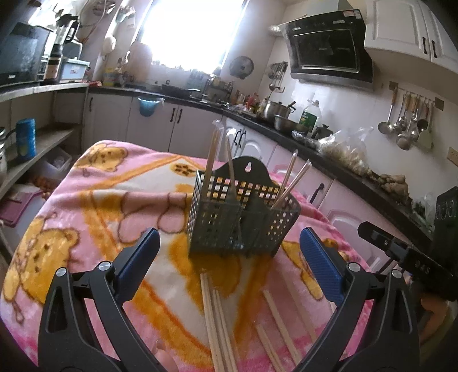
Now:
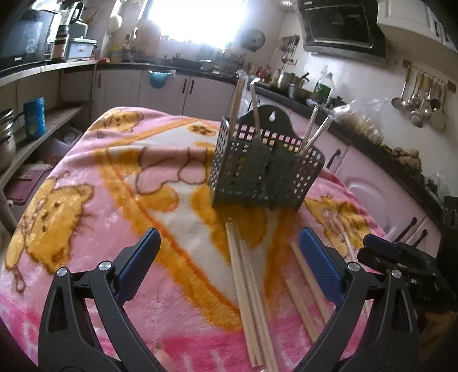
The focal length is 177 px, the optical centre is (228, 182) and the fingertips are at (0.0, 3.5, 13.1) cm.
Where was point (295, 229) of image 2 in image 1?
[269, 276]
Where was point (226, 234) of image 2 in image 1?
[200, 284]
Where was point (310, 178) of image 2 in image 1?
[286, 226]
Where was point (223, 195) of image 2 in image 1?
[198, 247]
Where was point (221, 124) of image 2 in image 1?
[197, 178]
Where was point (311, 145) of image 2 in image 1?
[288, 193]
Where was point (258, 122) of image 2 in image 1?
[233, 176]
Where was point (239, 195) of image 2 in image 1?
[214, 247]
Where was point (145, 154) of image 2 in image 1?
[126, 201]
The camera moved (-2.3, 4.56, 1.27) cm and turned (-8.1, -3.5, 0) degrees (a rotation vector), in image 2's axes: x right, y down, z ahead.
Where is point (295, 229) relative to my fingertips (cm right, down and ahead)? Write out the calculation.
Same point in image 1: (269, 276)
Lens distortion: too large to triangulate
Depth by eye ≈ 27.9 cm
Right of the camera ≈ 11.4 cm
Down from the camera ≈ 8.0 cm
Offset = (right, down, depth) - fingertips = (11.4, 8.0, 27.9) - (0.0, 3.5, 13.1) = (11.4, 4.5, 14.8) cm
Would the fingertips close on that exact spot? no
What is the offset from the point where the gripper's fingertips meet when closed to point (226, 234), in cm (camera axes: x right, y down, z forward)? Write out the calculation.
Same point in image 1: (200, 284)
Lens distortion: too large to triangulate
Depth by eye ≈ 23.5 cm
Right of the camera ≈ -0.4 cm
Down from the camera ≈ 7.0 cm
Offset = (right, down, depth) - fingertips = (-0.4, 7.0, 23.5) - (0.0, 3.5, 13.1) = (-0.4, 3.5, 10.4) cm
Would the fingertips close on that exact spot? no
